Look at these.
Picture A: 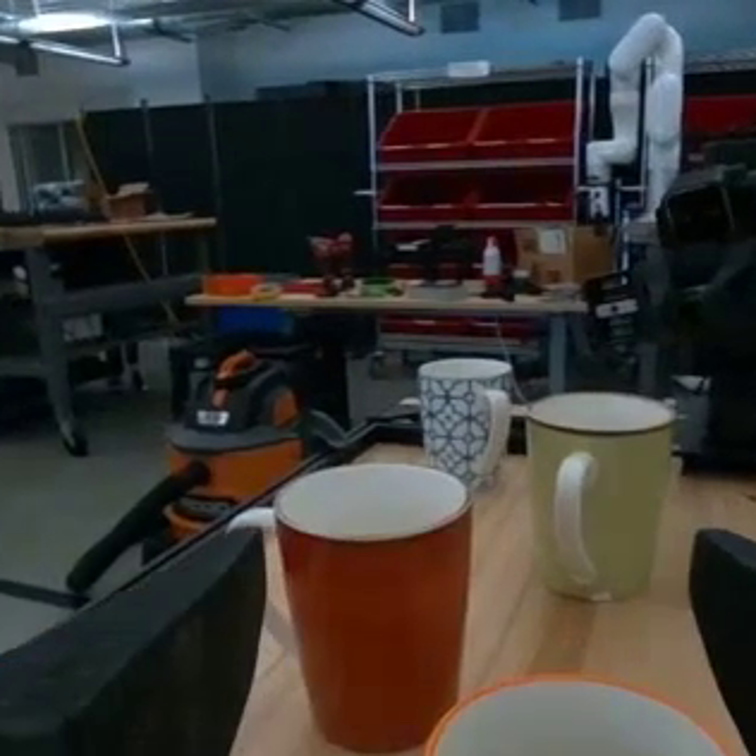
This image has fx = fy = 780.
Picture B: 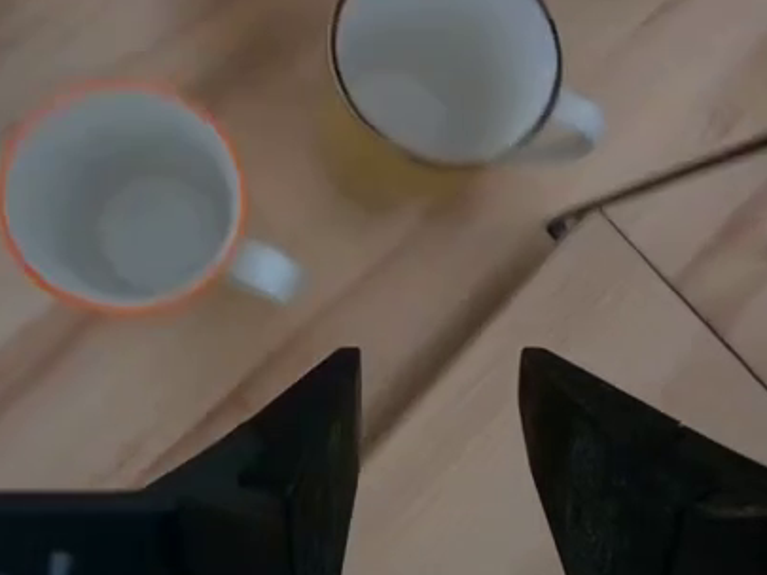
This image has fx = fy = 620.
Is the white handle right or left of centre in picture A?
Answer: right
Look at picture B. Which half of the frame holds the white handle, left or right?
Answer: left
